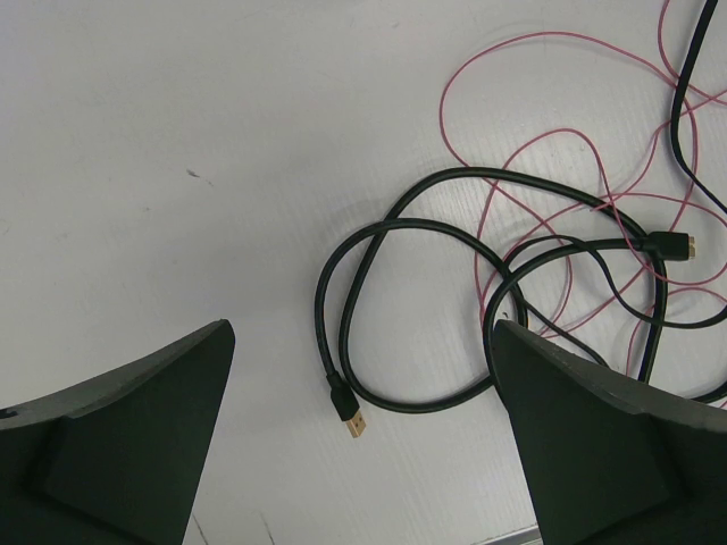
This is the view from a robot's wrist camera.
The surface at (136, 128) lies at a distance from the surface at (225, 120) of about 49 millimeters.
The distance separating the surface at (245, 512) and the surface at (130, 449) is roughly 224 millimeters.
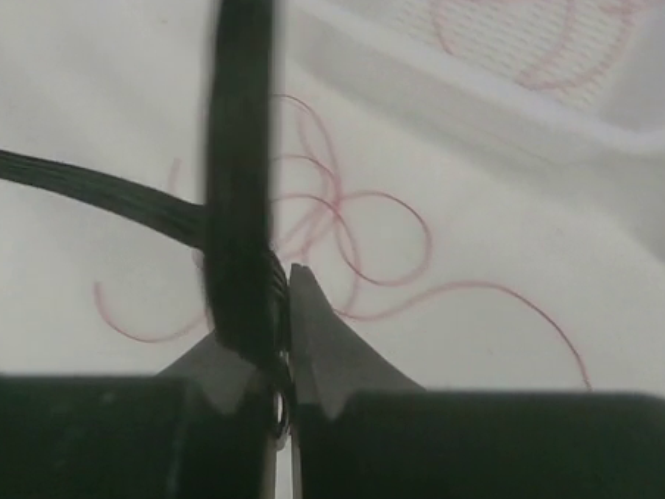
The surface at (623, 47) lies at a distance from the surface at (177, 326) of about 405 millimeters.
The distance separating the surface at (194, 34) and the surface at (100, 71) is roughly 89 millimeters.
